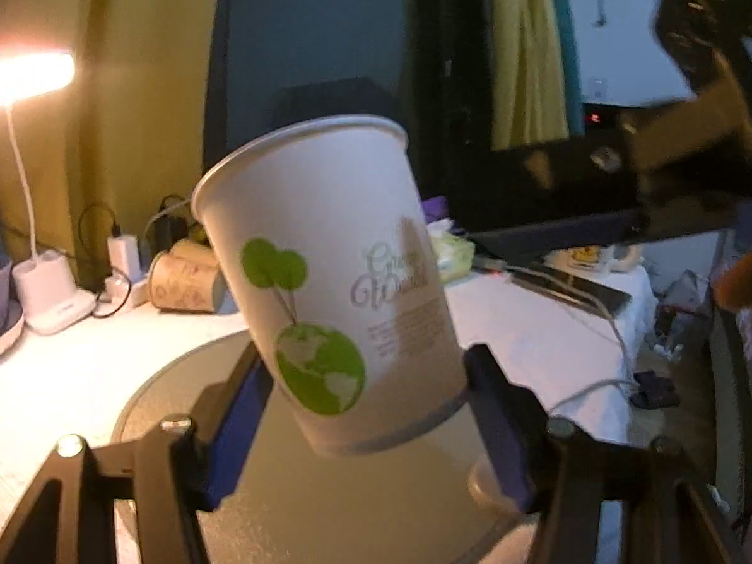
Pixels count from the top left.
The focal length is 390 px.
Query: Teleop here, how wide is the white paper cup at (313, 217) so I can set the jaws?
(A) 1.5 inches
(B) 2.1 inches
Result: B
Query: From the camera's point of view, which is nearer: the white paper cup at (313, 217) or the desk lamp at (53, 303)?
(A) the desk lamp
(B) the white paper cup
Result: B
